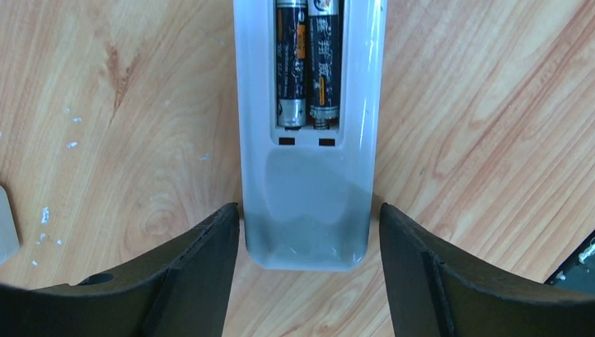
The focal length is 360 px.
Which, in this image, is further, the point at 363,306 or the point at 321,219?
the point at 363,306

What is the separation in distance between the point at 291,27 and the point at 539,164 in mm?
112

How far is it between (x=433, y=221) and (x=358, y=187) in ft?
0.154

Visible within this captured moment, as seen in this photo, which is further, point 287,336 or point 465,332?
point 287,336

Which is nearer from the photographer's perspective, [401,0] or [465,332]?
[465,332]

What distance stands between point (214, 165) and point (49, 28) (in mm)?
77

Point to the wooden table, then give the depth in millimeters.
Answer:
(81, 91), 140 millimeters

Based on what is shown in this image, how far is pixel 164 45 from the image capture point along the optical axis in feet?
0.436

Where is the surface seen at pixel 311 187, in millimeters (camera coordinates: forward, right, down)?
(127, 5, 7)

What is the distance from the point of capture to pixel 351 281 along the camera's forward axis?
0.163 m

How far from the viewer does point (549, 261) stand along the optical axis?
0.154 meters

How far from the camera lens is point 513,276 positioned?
80 millimetres

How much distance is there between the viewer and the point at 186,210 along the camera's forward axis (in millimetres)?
155

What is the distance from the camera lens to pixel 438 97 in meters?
0.133

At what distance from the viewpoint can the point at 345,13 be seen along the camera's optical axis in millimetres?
108

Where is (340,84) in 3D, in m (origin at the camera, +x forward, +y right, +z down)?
(0.115, 0.014, -0.027)

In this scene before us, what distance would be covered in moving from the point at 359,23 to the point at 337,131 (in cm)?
3.5

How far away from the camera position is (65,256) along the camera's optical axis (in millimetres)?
167
